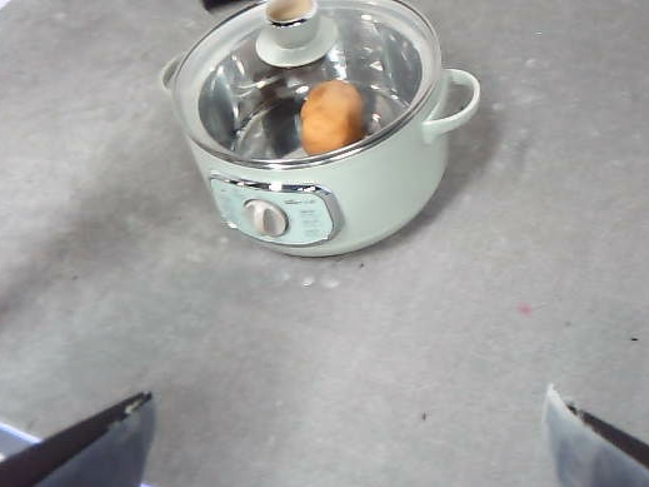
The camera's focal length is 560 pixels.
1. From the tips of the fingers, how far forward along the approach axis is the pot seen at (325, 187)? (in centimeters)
Estimated 34.6 centimeters.
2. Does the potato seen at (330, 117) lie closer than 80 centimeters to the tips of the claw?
yes
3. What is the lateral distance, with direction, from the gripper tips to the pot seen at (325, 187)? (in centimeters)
Close to 2.8 centimeters to the left.
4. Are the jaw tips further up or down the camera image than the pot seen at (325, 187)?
The jaw tips are further down in the camera image.
